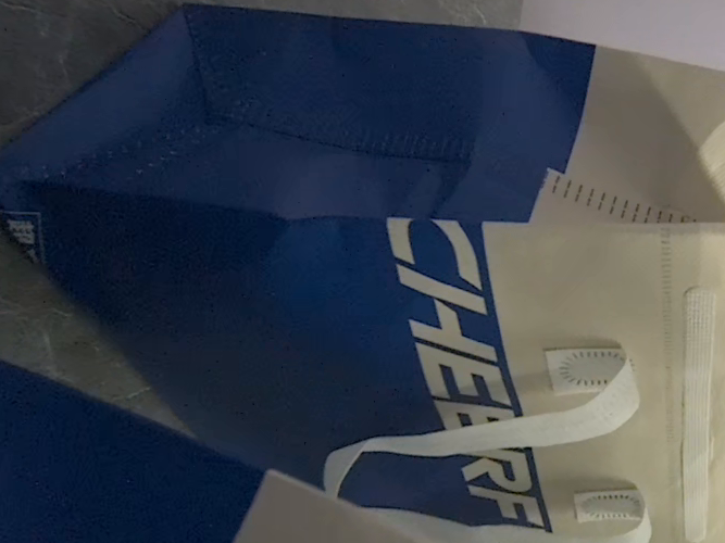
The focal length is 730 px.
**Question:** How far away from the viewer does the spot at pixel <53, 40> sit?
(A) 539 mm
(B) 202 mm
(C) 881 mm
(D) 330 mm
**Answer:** (D) 330 mm

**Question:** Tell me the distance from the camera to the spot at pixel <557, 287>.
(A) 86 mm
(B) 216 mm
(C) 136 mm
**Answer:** (B) 216 mm

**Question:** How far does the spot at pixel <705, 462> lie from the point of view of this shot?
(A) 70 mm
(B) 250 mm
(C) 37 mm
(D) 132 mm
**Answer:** (B) 250 mm

